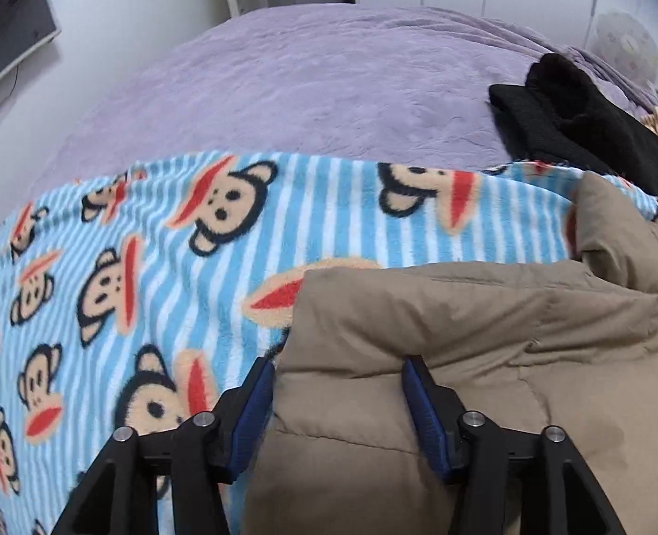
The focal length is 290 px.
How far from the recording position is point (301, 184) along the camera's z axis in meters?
0.19

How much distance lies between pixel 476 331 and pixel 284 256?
0.358ft

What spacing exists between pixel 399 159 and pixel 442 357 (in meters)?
0.17

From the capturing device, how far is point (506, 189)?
0.16 metres

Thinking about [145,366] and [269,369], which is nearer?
[269,369]

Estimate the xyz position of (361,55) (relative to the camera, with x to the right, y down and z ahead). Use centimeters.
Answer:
(4.8, -34.5, 37.5)

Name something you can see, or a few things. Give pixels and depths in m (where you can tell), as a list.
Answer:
- purple bedspread [288, 77]: 0.340 m
- blue striped monkey-print blanket [148, 260]: 0.170 m
- black garment [582, 124]
- tan padded jacket [498, 344]

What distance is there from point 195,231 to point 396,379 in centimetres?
15.4

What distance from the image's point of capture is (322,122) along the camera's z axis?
10.36 inches

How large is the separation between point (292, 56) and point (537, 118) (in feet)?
1.27

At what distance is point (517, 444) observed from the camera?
0.197ft

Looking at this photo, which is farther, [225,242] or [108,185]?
[108,185]

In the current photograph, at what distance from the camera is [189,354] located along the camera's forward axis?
0.13 meters

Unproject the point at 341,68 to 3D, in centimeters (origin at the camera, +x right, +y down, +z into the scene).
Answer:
(1.6, -28.9, 34.7)

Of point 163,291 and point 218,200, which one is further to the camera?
point 218,200

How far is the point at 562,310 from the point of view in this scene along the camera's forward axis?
0.325 ft

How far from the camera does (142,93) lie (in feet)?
1.20

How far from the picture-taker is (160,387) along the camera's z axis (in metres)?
0.12
